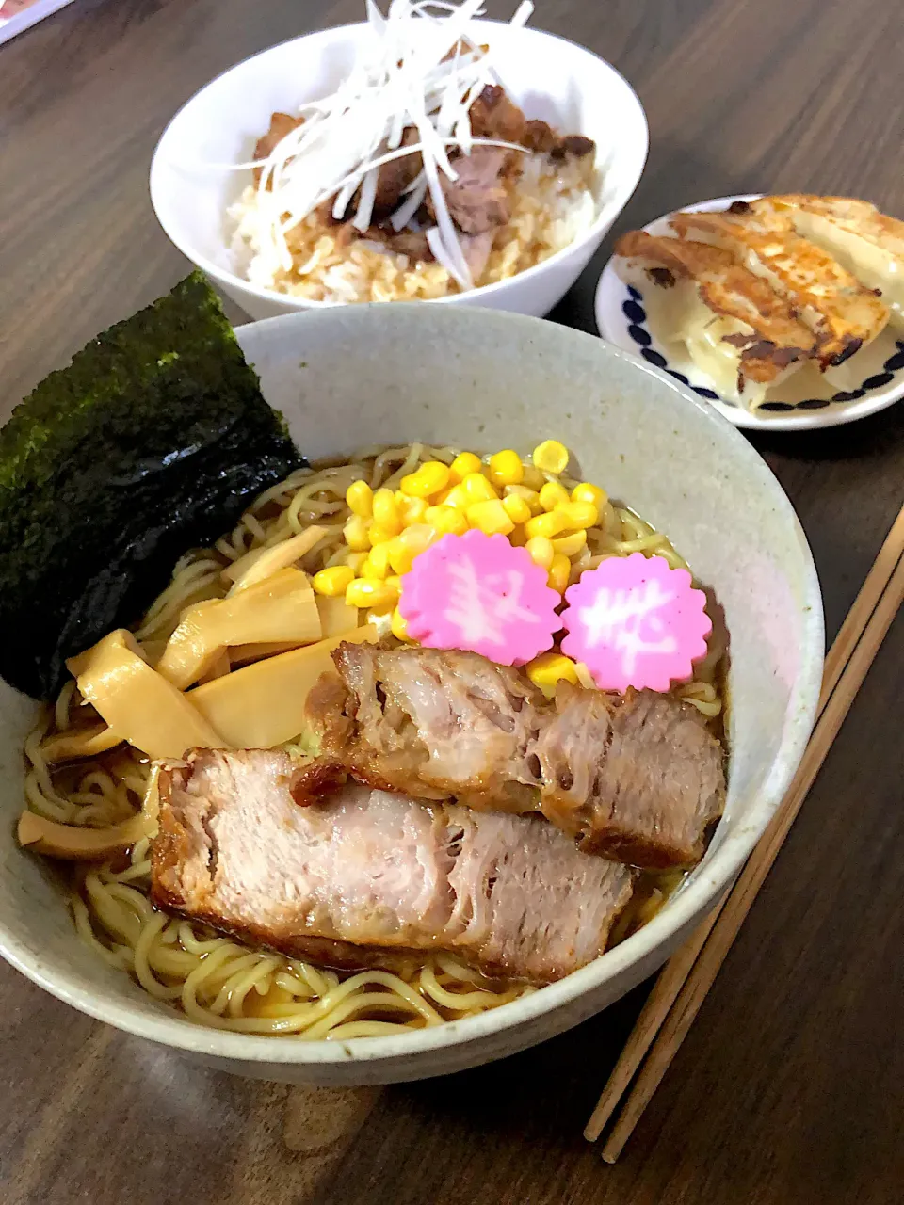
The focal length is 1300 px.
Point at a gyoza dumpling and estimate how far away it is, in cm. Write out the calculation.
Pixel: (796, 276)
Edges: (675, 214), (875, 336)
Apparent size = sqrt((875 - 675)^2 + (336 - 214)^2) = 234 px
Real size: about 6.4 cm
Distance from the camera = focal length * real size / apparent size = 1300 * 6.4 / 234 = 35.6 cm
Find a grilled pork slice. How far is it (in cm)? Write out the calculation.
Pixel: (375, 873)
Edges: (162, 833), (618, 916)
Apparent size = sqrt((618 - 162)^2 + (916 - 833)^2) = 463 px
Real size: about 9.6 cm
Distance from the camera = focal length * real size / apparent size = 1300 * 9.6 / 463 = 27.0 cm
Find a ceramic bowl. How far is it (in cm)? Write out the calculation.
Pixel: (314, 76)
Edges: (151, 167), (646, 134)
Apparent size = sqrt((646 - 151)^2 + (167 - 134)^2) = 496 px
Real size: about 14.9 cm
Distance from the camera = focal length * real size / apparent size = 1300 * 14.9 / 496 = 39.1 cm
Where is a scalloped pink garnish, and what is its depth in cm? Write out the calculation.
Pixel: (480, 599)
Edges: (405, 575), (560, 624)
Apparent size = sqrt((560 - 405)^2 + (624 - 575)^2) = 163 px
Real size: about 3.9 cm
Distance from the camera = focal length * real size / apparent size = 1300 * 3.9 / 163 = 31.1 cm
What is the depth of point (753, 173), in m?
0.422
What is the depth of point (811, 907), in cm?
28.5
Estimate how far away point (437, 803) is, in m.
0.277
